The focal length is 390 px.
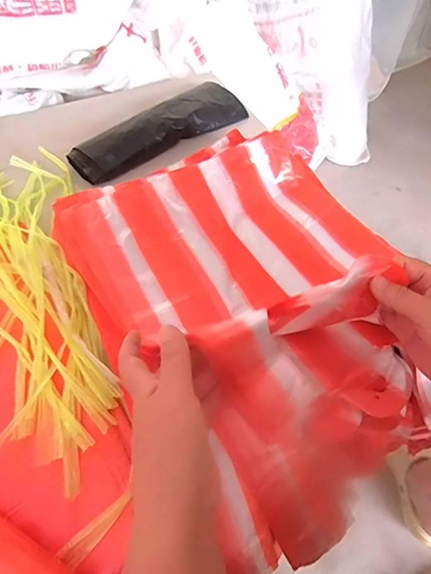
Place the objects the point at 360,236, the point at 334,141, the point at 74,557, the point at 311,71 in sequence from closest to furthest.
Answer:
the point at 74,557 < the point at 360,236 < the point at 311,71 < the point at 334,141

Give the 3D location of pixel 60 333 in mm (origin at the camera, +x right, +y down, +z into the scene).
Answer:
(-184, 55, 460)

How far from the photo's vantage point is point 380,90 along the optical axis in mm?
1695

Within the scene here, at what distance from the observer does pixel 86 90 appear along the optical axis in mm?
843

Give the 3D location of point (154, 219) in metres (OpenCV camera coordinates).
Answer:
(-0.073, -0.081, 0.462)

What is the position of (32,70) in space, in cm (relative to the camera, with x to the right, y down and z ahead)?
(-38.4, -45.6, 81.4)

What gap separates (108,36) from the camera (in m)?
0.850

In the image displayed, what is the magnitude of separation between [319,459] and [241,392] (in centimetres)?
10.3

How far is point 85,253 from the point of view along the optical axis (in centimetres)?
45.4

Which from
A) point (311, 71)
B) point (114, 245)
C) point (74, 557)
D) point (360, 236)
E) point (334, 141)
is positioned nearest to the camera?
point (74, 557)

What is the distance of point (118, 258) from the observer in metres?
0.444

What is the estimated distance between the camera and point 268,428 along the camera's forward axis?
14.27 inches

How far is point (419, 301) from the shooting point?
1.071 ft

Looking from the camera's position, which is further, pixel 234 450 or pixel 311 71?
pixel 311 71

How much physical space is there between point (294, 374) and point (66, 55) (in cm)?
84.1

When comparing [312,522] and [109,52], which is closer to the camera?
[312,522]

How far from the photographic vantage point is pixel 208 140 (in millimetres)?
715

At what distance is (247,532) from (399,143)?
1.442m

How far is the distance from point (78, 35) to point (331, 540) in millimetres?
979

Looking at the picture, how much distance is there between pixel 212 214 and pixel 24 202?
32.5 cm

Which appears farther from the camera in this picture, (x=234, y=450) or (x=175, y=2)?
(x=175, y=2)

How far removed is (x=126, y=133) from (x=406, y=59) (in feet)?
6.278

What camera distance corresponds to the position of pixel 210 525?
247 millimetres
